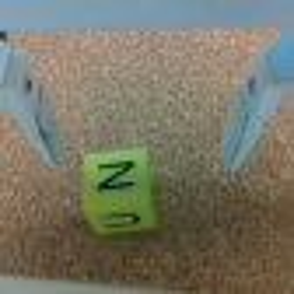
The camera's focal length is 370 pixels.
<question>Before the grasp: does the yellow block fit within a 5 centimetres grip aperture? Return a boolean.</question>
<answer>True</answer>
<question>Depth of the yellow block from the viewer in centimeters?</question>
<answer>19.0 centimetres.</answer>
